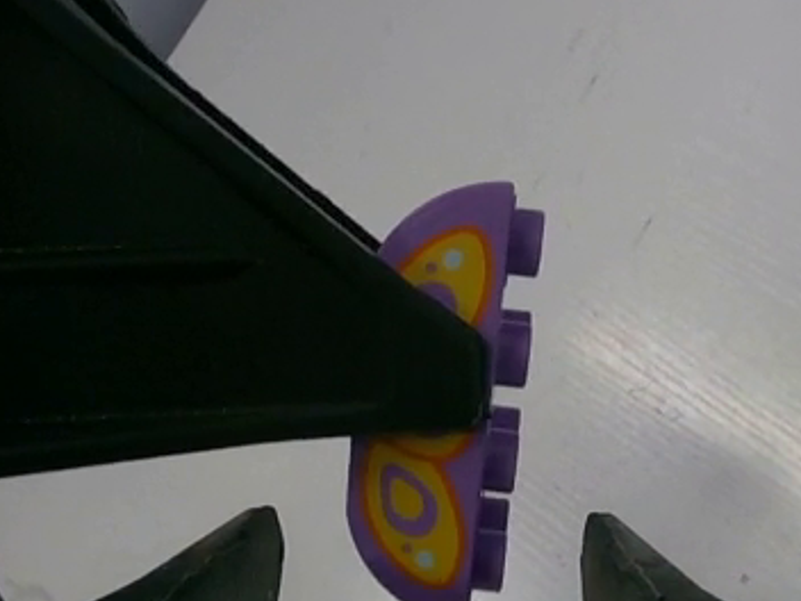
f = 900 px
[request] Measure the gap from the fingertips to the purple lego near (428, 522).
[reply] 2.6 cm.
